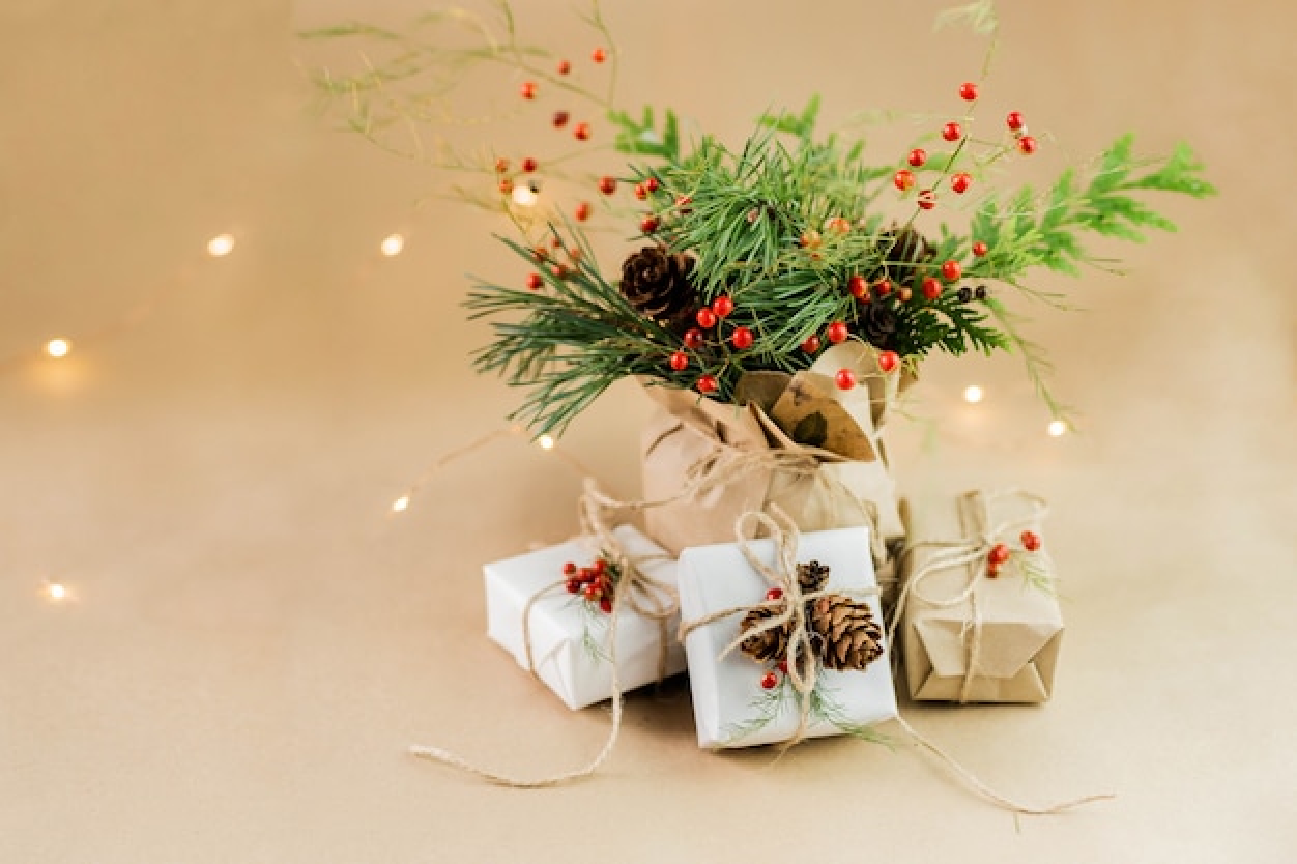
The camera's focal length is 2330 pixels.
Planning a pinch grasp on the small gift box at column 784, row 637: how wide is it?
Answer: 9.6cm
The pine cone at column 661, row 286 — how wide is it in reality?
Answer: 3.8cm
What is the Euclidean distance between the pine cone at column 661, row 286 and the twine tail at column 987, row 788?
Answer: 25.6cm
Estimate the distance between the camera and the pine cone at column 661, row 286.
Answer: 101.7cm
